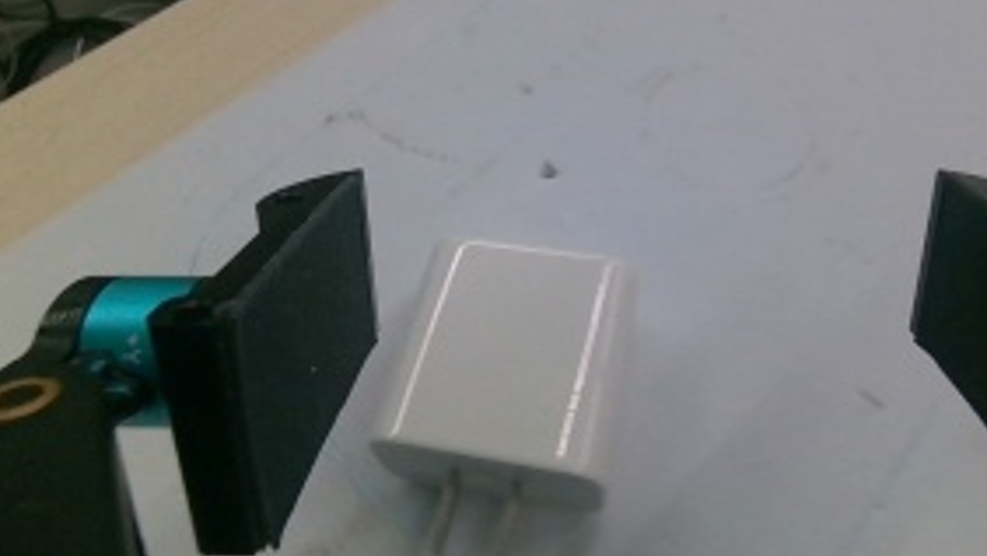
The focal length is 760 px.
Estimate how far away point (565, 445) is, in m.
0.140
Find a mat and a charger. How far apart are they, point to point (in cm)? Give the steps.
Mat: pixel (887, 15), depth ≈ 24.9 cm
Charger: pixel (505, 372), depth ≈ 14.8 cm
Difference across the image ≈ 15.1 cm
Depth difference = 24.9 - 14.8 = 10.1 cm
Total distance = √(difference across the image² + depth difference²) = √(15.1² + 10.1²) = 18.2 cm
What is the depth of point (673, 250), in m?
0.197
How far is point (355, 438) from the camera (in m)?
0.169
